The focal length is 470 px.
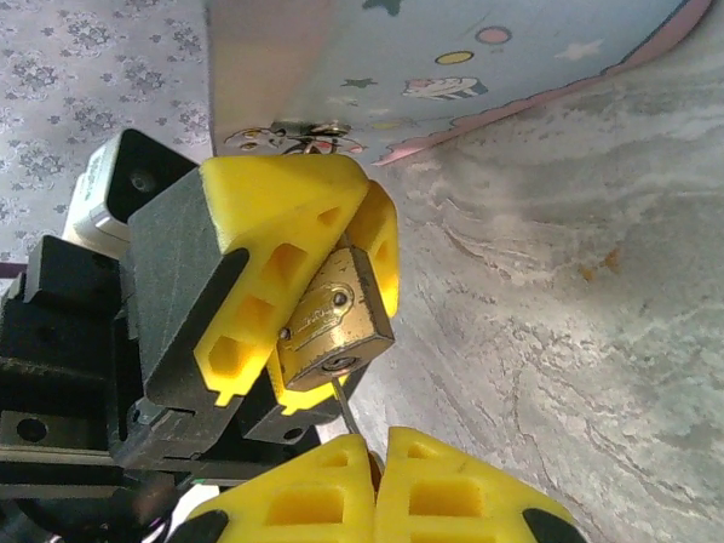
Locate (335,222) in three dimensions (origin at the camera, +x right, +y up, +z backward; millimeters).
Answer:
(-5, 10, -93)

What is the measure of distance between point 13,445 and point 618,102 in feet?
0.457

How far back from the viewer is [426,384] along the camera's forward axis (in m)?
0.194

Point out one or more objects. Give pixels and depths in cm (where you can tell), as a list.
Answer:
- padlock (333,321): 9.0 cm
- key (342,406)

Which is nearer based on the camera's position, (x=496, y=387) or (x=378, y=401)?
(x=496, y=387)

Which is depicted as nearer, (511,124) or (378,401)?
(511,124)

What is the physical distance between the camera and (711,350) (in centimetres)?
7.6

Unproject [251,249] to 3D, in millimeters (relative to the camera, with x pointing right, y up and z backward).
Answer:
(-19, 4, -84)

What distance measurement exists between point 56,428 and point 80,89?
2.111 ft

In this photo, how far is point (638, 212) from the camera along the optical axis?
8.8 centimetres

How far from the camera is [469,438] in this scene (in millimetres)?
161

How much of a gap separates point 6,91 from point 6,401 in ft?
2.137

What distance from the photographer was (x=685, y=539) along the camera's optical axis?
0.272ft

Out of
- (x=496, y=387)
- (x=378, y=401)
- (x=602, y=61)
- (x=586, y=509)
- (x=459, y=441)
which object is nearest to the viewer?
(x=602, y=61)

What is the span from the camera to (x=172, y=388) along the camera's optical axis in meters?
0.088

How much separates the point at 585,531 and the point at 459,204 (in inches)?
3.84

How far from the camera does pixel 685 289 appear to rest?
80mm

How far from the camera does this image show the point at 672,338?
8.3 cm
